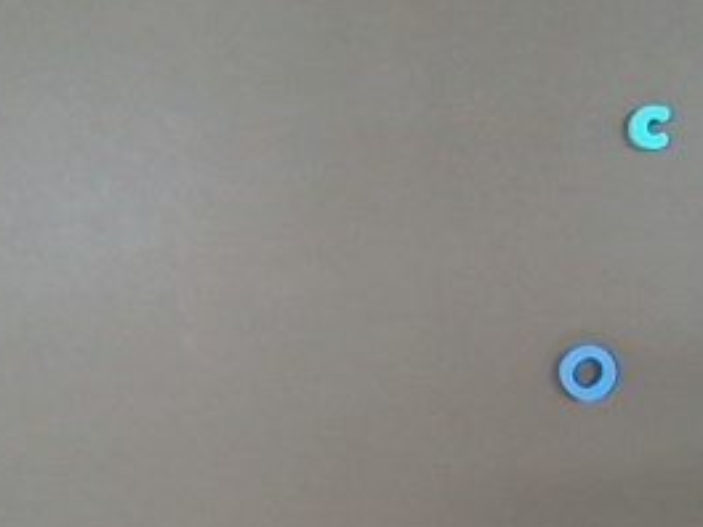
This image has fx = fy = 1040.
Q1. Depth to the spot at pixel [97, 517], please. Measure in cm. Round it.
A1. 62 cm

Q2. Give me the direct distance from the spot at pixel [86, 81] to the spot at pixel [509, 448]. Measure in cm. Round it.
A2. 33 cm

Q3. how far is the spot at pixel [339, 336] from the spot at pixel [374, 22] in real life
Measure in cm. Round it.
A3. 18 cm

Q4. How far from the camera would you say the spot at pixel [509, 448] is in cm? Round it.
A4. 62 cm

